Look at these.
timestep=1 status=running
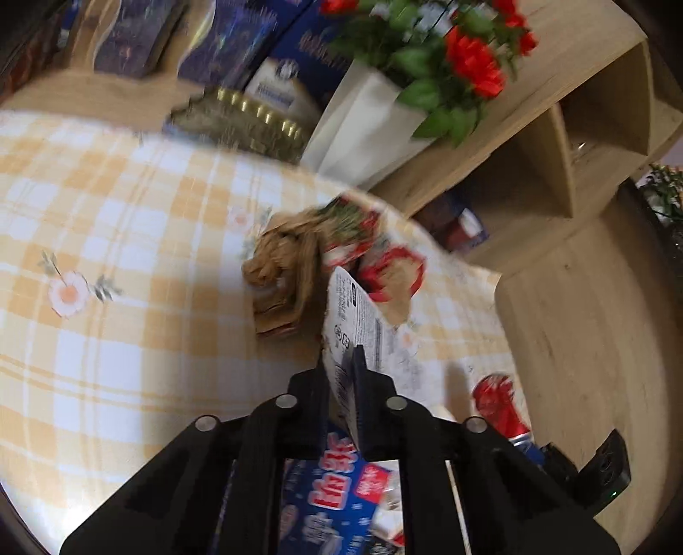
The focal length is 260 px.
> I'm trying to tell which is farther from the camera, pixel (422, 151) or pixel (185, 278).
pixel (422, 151)
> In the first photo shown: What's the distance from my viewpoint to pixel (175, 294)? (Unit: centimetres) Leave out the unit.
14.4
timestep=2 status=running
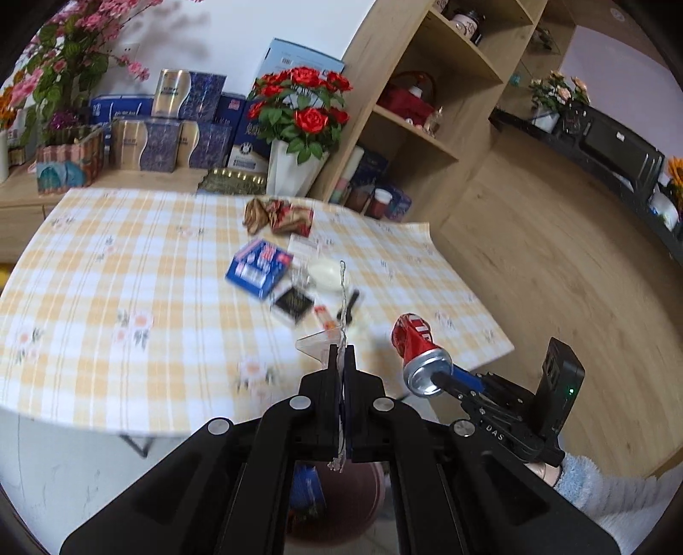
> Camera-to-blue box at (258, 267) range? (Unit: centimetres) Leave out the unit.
40.8
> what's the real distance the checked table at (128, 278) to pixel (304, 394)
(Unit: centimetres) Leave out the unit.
39.7
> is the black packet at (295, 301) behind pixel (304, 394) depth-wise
yep
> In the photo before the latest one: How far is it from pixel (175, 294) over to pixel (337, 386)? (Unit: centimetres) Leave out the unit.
11.6
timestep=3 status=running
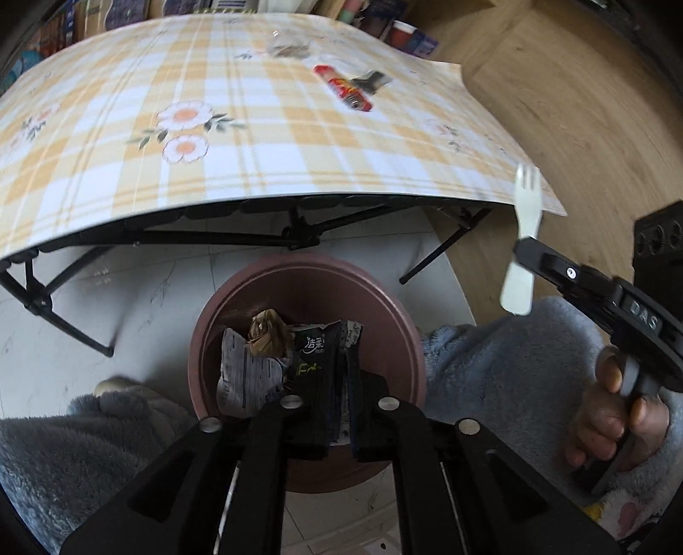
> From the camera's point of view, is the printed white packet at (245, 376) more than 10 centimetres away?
yep
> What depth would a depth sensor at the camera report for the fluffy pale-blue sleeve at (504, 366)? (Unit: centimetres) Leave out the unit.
25.7
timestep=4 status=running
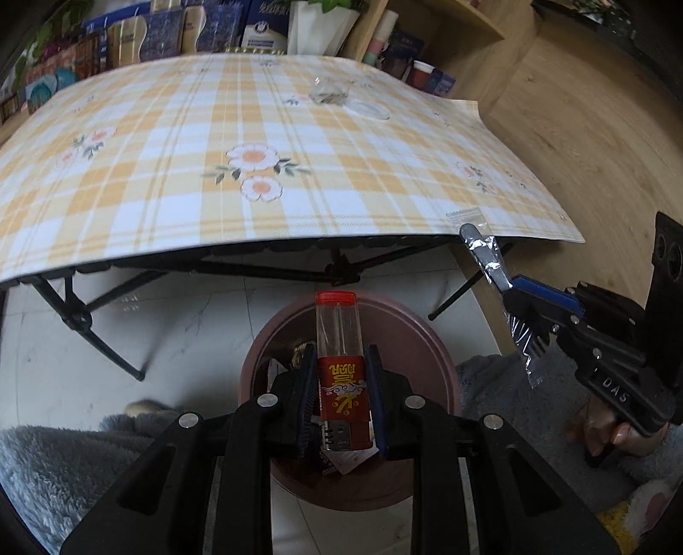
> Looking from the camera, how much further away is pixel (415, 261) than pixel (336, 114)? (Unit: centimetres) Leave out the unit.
64.3
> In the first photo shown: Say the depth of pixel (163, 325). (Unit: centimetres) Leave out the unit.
13.0
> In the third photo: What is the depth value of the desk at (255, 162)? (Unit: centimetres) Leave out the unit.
12.5
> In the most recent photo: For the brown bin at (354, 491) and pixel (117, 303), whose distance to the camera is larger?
pixel (117, 303)
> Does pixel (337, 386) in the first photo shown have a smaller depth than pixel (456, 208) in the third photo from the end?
yep
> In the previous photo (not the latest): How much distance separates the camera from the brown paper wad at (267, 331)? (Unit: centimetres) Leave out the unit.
33.0
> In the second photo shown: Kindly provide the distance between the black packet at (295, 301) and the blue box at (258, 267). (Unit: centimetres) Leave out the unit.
8.0
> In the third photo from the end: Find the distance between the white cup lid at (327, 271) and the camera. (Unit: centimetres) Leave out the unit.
51.9
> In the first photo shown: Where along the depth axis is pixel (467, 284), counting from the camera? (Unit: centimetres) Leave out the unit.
56.0
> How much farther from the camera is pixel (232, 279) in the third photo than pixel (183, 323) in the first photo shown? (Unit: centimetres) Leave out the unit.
11.4
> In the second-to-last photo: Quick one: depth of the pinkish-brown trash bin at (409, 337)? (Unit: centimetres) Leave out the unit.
30.5
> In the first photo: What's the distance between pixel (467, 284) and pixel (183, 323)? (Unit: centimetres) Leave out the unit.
57.5
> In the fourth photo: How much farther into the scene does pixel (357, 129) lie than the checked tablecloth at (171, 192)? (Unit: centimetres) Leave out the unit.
11.7
